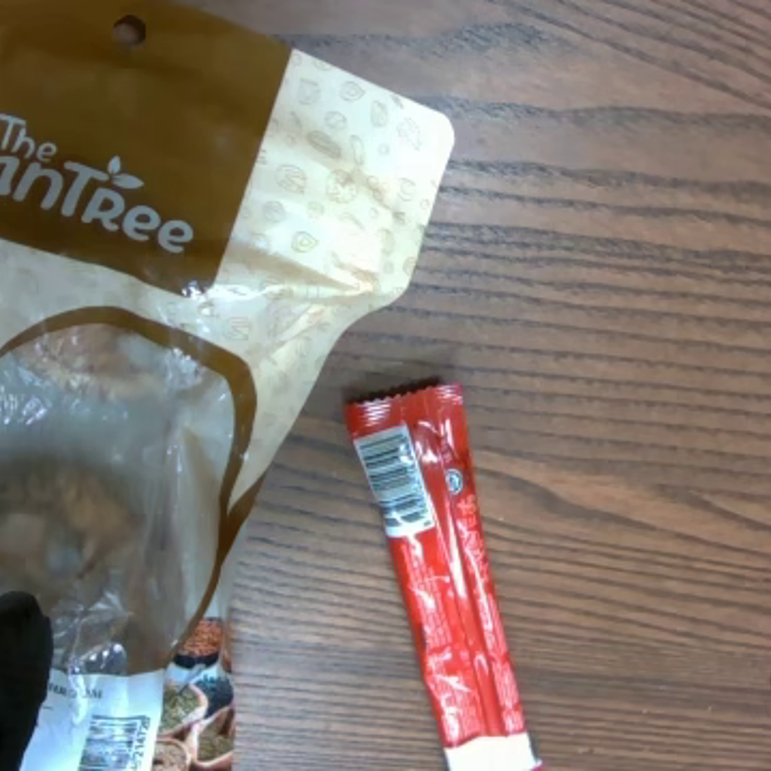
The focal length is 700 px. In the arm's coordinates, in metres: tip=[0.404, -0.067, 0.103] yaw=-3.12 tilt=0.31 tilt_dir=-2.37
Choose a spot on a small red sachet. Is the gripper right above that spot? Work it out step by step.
Small red sachet: pixel (410, 431)
Spot straight below the gripper: (312, 413)
Offset right in the picture: about 0.027 m
Offset up in the picture: about -0.005 m
Picture right, in the arm's axes = (cos(yaw), sin(yaw)) = (cos(-3.12), sin(-3.12)) = (-1.000, -0.022)
Picture up, in the arm's axes = (-sin(yaw), cos(yaw)) = (0.022, -1.000)
Move = offset right * picture right + offset up * picture up = 0.027 * (-1.000, -0.022) + (-0.005) * (0.022, -1.000) = (-0.027, 0.004) m
Target = tip + move = (0.404, -0.067) + (-0.027, 0.004) = (0.377, -0.063) m
Distance to move = sqrt((-0.027)^2 + 0.004^2) = 0.027 m
Lined up (within 0.02 m)? 0.027 >= 0.02, so no
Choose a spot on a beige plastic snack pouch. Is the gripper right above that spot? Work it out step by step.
Beige plastic snack pouch: pixel (76, 202)
Spot straight below the gripper: (312, 413)
Offset right in the picture: about -0.052 m
Offset up in the picture: about 0.057 m
Picture right, in the arm's axes = (cos(yaw), sin(yaw)) = (cos(-3.12), sin(-3.12)) = (-1.000, -0.022)
Picture up, in the arm's axes = (-sin(yaw), cos(yaw)) = (0.022, -1.000)
Move = offset right * picture right + offset up * picture up = -0.052 * (-1.000, -0.022) + 0.057 * (0.022, -1.000) = (0.053, -0.056) m
Target = tip + move = (0.404, -0.067) + (0.053, -0.056) = (0.457, -0.123) m
Distance to move = sqrt(0.053^2 + (-0.056)^2) = 0.077 m
Lined up (within 0.02 m)? 0.077 >= 0.02, so no
